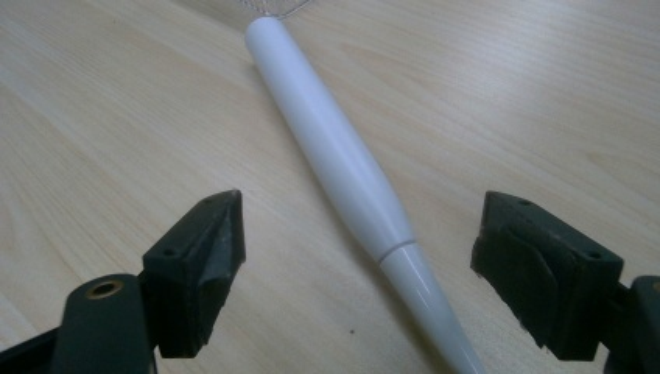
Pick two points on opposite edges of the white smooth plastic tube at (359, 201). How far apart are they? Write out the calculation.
Real size ≈ 2.3 cm
Edges: (339, 214), (388, 184)
Apparent size = √((388 − 339)² + (214 − 184)²) = 57 px
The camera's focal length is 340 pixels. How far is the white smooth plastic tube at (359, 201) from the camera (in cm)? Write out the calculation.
Distance from the camera = focal length × real size / apparent size = 340 × 2.3 / 57 = 13.7 cm
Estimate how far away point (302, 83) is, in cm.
16.3
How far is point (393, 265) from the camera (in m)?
0.120
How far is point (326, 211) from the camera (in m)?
0.149
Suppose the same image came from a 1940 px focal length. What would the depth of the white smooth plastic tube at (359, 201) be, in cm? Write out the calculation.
Distance from the camera = focal length × real size / apparent size = 1940 × 2.3 / 57 = 78.3 cm
